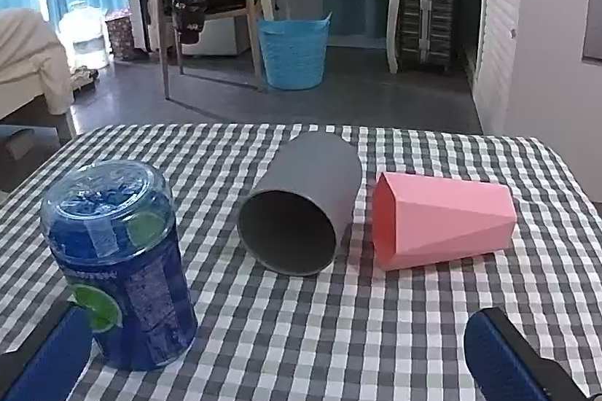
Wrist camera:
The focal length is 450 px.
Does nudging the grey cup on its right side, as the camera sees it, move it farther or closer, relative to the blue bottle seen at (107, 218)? closer
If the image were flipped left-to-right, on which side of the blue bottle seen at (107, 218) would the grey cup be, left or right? left
